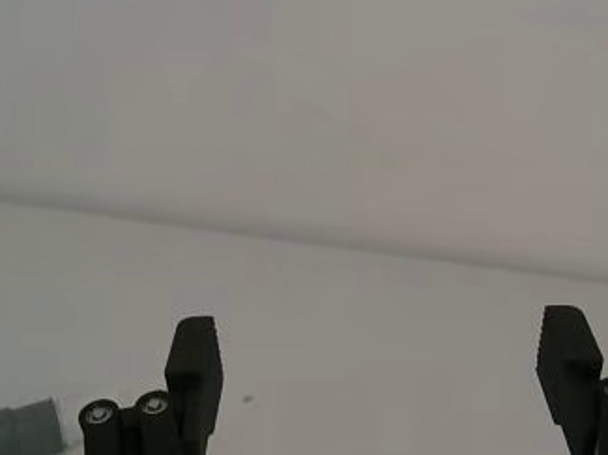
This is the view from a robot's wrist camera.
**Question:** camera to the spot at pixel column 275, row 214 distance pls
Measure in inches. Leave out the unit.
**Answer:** 20.2

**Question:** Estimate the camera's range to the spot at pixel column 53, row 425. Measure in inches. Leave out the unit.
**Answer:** 13.3

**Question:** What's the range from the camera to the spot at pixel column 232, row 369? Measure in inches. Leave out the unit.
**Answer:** 15.1

